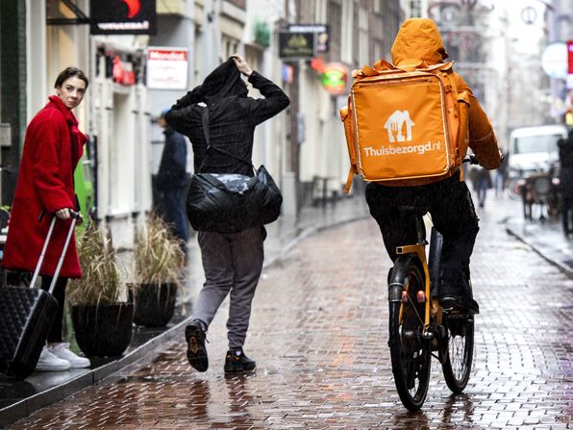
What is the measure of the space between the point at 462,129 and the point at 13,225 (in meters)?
3.13

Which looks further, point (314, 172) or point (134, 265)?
point (314, 172)

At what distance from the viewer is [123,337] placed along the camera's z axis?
1017 centimetres

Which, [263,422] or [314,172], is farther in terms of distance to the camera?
[314,172]

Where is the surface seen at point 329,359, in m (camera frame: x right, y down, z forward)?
(0.30, 1.01, 10.29)

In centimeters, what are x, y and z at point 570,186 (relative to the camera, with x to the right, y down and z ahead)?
(513, -52, 2662)

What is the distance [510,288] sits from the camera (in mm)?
16433

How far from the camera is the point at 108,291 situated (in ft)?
33.4

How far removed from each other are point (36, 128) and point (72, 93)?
1.26 feet

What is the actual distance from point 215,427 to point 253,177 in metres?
2.26

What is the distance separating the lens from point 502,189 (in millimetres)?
61079

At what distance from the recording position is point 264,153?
125 ft

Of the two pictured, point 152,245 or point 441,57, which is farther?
point 152,245

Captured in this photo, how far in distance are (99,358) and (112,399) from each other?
139cm

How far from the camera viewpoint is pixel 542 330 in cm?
1207

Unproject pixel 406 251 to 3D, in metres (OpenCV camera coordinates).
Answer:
(0.63, 0.19, 7.73)

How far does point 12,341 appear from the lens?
27.8 ft

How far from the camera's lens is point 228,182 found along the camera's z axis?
923cm

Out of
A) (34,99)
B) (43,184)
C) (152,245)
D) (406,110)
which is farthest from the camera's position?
(34,99)

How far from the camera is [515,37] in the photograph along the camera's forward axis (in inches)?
1739

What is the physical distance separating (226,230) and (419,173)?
6.84 feet

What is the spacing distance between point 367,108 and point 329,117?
45.3 meters

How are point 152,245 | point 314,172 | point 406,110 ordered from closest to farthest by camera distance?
point 406,110 → point 152,245 → point 314,172
